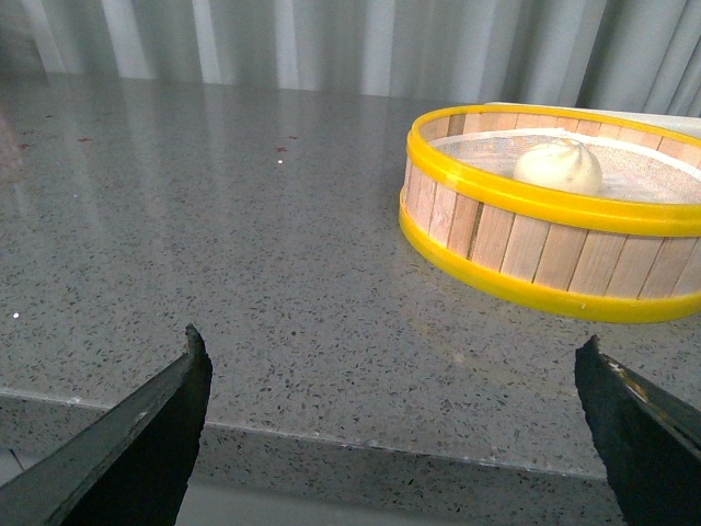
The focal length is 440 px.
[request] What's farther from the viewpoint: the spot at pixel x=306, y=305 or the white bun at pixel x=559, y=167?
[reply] the white bun at pixel x=559, y=167
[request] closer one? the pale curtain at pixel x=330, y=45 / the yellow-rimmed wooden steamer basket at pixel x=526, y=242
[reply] the yellow-rimmed wooden steamer basket
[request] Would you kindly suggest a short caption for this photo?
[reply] White bun in a yellow-rimmed steamer basket
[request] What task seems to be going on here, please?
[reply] Possibly picking or placing a bun
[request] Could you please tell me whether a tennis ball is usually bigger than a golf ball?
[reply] Yes, a tennis ball is usually bigger than a golf ball.
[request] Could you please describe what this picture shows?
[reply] A round wooden basket with yellow rims holds a single white bun on a grey speckled surface, with dark gripper fingers in the foreground and a pale pleated backdrop behind.
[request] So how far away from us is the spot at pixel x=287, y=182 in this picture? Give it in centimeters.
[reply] 38.3cm
